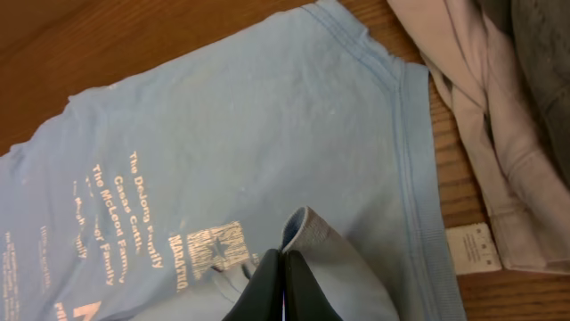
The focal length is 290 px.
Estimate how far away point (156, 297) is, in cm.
24.3
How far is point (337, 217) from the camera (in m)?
0.198
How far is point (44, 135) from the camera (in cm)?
33.8
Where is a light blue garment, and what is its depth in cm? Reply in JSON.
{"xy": [273, 124], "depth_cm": 22.8}
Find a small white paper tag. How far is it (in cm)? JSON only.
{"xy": [469, 241], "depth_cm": 16.7}
